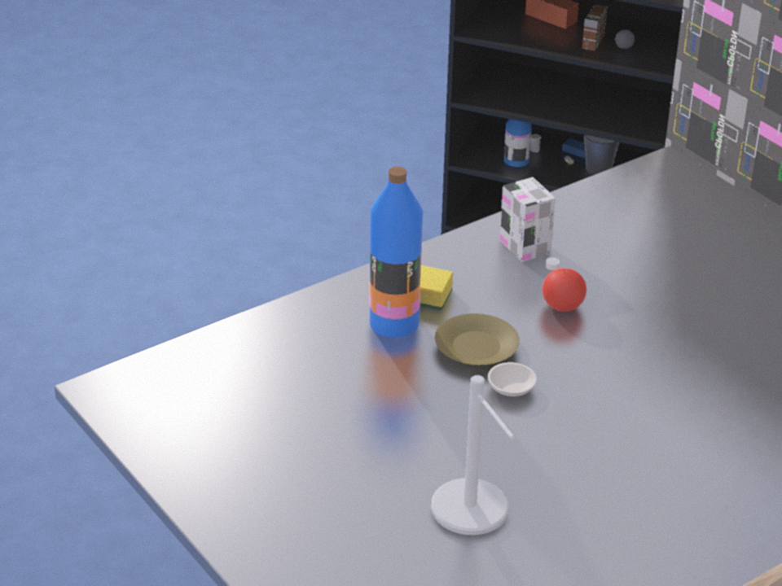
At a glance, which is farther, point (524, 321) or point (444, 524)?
point (524, 321)

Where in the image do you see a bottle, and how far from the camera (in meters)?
(395, 258), 2.868 meters

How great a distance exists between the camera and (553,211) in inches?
123.03

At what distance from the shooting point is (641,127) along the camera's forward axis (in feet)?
12.965

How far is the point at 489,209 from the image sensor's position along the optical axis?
4.298 meters

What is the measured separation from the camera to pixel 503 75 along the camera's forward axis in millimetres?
4144

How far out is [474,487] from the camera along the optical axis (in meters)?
2.578

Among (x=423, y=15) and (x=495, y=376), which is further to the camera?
(x=423, y=15)

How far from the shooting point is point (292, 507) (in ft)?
8.575

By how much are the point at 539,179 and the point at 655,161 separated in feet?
2.158

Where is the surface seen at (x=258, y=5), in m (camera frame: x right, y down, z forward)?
(-0.434, -0.944, 5.615)

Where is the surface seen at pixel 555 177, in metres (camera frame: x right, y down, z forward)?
(0.393, -0.276, 4.096)

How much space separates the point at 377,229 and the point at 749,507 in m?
0.753

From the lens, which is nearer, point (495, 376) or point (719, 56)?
point (495, 376)

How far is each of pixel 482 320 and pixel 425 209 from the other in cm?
167.2

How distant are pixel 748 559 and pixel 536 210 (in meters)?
0.829

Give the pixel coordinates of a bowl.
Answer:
[511, 378]

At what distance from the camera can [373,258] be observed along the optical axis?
2.895m

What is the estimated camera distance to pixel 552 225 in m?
3.144
